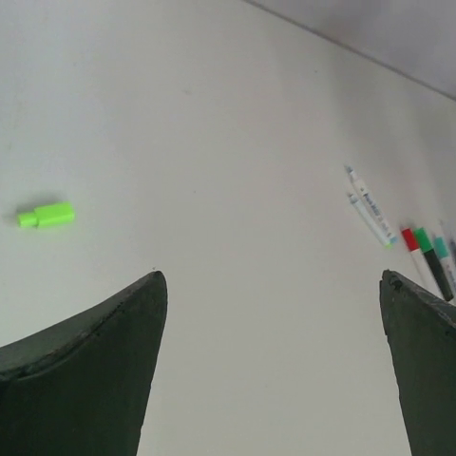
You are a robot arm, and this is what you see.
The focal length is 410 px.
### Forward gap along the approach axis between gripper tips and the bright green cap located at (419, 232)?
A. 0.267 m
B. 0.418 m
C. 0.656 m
A. 0.267 m

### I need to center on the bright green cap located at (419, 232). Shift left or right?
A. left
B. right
B. right

